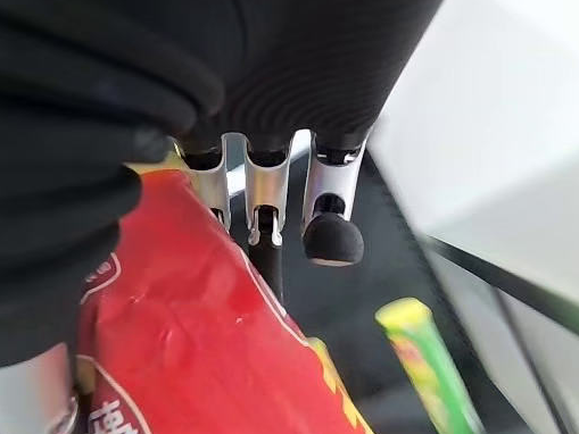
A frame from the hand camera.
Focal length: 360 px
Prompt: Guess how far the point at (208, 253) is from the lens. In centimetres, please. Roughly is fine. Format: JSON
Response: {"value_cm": 11}

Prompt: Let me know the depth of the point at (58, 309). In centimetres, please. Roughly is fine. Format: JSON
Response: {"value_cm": 6}

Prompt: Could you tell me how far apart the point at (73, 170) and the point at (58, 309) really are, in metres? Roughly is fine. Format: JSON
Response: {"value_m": 0.03}

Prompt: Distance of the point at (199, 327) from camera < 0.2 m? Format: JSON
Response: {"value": true}

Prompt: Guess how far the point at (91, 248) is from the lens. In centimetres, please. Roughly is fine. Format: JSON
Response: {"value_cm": 6}

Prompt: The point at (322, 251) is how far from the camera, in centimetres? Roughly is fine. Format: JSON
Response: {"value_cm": 12}

